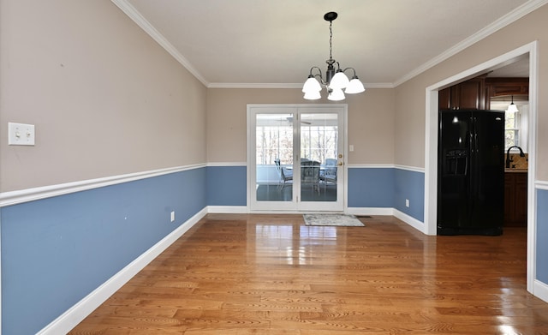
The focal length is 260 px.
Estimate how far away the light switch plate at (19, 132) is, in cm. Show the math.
Opposite edges: (7, 134), (35, 134)
Physical size ≈ 13.9 cm
Size in the image = 35 - 7 = 28 px
Distance = focal length · physical size / size in the image = 260 · 13.9 / 28 = 129.1 cm
